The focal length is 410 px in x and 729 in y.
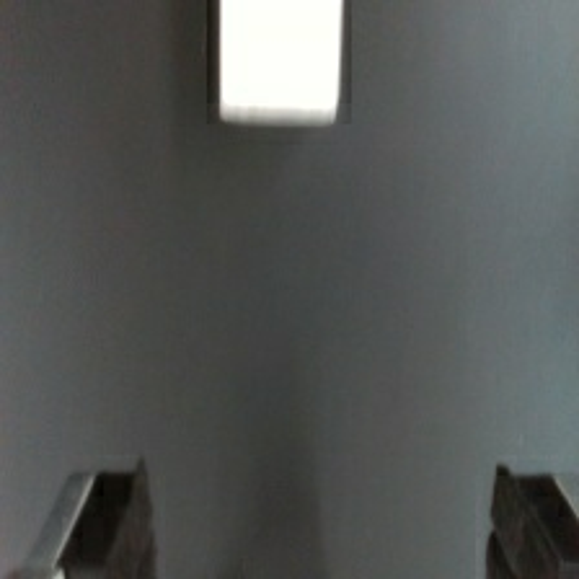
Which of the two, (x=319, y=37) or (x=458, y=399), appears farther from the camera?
(x=458, y=399)

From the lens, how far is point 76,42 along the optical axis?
0.131 meters

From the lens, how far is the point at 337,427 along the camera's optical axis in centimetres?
14.9

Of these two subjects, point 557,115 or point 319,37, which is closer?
point 319,37

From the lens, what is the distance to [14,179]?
0.443 ft

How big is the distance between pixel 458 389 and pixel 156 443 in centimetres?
10.9

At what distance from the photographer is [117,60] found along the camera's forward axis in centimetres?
13.2

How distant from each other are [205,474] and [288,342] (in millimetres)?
41

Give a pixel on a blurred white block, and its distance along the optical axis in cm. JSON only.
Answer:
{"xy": [277, 58], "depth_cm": 10.4}

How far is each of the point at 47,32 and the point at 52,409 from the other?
7.1 cm

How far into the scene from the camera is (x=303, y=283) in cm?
14.2

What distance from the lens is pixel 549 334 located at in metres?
0.147

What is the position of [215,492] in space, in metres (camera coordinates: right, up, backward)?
(-0.028, -0.043, -0.149)

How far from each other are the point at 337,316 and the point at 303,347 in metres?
0.013

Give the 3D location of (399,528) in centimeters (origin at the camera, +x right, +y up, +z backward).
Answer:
(4.0, -5.2, -15.4)

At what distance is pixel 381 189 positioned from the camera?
0.140 metres

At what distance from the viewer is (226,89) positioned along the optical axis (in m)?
0.104
